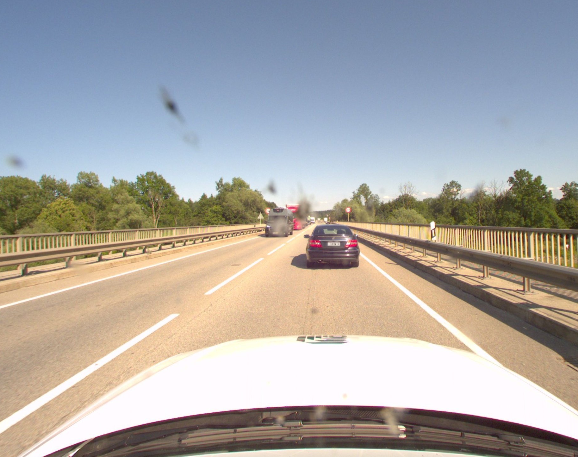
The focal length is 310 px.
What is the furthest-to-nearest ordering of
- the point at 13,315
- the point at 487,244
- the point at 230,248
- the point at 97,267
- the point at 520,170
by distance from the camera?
the point at 520,170, the point at 230,248, the point at 97,267, the point at 487,244, the point at 13,315

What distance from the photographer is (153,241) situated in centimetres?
1408

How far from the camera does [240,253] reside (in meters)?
14.5

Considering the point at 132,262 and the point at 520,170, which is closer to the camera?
the point at 132,262

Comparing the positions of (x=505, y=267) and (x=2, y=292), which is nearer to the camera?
(x=505, y=267)

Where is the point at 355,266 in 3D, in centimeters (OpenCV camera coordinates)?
(205, 112, 919)

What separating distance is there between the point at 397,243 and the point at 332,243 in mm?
6802

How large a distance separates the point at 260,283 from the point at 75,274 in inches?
223

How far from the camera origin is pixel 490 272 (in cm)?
688

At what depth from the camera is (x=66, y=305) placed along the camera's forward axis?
239 inches

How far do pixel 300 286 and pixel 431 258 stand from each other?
5.22 metres

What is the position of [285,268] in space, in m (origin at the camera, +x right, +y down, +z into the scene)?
(-0.06, 1.25, 9.74)

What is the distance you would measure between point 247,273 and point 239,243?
12049mm

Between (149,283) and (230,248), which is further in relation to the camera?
(230,248)

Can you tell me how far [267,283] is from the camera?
760 cm

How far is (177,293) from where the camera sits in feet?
22.3

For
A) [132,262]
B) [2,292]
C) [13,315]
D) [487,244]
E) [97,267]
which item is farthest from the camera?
[132,262]

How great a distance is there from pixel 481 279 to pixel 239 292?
5.19 m

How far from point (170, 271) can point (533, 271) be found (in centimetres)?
911

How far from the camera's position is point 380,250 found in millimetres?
14393

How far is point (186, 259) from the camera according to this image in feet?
42.5

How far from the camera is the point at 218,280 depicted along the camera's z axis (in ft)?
26.6

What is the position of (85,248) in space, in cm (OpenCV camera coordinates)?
(-625, 61, 1024)
